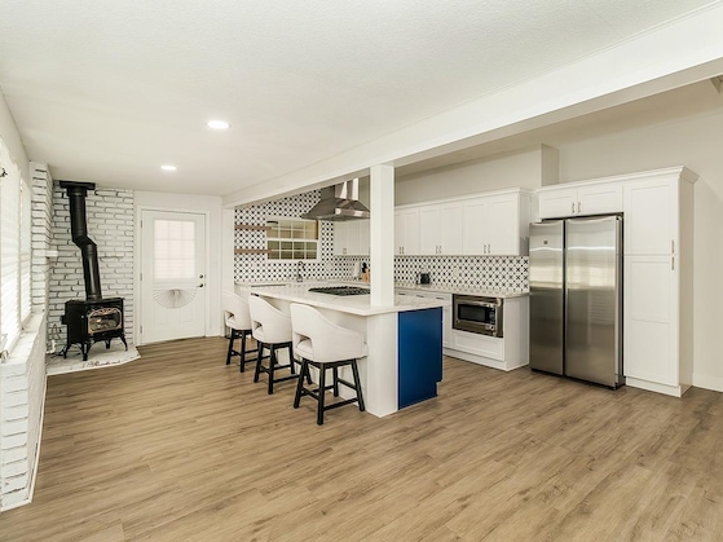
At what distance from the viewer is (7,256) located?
2880 millimetres

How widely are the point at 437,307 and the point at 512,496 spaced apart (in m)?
1.80

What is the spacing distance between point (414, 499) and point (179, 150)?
365 cm

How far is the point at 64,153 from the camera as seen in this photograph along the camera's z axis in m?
4.24

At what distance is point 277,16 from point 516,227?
387 cm

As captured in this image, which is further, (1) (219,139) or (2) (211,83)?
(1) (219,139)

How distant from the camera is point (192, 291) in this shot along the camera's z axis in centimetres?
695

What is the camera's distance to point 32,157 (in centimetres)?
440

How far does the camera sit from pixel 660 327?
12.7ft

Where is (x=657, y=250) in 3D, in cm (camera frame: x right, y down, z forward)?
(280, -20, 385)

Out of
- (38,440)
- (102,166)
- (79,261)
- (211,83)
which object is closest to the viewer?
(211,83)

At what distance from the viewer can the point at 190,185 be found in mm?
6031

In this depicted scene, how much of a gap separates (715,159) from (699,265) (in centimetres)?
104

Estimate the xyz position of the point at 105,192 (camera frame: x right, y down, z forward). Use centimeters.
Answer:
(-373, -115, 624)

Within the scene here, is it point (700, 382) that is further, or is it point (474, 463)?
point (700, 382)

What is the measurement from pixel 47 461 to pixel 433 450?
2.54 m

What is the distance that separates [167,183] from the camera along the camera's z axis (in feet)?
19.2

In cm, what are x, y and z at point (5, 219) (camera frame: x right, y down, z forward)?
(-239, -35, 291)

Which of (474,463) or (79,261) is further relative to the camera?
(79,261)

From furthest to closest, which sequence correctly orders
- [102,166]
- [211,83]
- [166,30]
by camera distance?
[102,166] > [211,83] > [166,30]

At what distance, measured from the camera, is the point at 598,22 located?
184 cm

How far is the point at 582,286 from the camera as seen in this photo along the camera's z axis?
4.25 meters

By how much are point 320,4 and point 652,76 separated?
1548 mm
